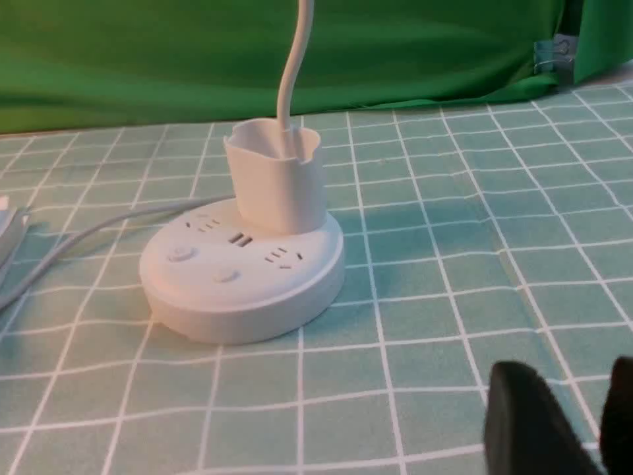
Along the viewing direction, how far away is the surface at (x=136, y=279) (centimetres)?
42.4
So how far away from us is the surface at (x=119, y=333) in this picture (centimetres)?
37.9
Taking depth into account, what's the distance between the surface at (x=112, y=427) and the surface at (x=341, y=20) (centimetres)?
43.8
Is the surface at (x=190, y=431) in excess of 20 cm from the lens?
yes
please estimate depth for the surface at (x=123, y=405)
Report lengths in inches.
12.9
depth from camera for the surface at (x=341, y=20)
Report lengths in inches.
23.4
